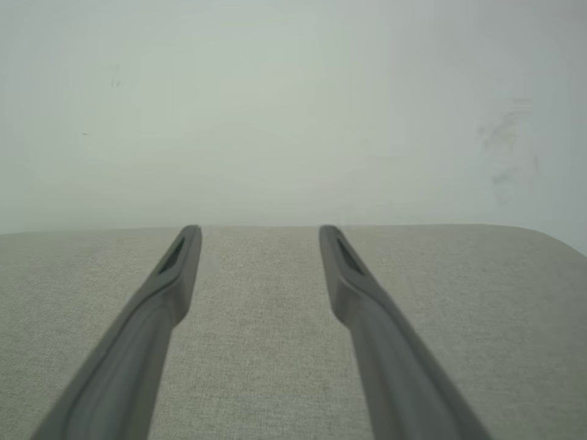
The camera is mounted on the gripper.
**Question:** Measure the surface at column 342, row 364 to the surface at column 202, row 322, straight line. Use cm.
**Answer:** 14 cm

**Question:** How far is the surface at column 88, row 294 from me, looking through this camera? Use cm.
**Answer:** About 33 cm.

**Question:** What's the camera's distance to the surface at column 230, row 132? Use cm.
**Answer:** Roughly 59 cm from the viewpoint.

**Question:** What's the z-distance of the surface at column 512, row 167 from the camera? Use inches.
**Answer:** About 24 in from the camera.

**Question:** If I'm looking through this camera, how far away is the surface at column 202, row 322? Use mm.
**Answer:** I'd say 290 mm.

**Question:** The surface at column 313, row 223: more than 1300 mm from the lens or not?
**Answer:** no

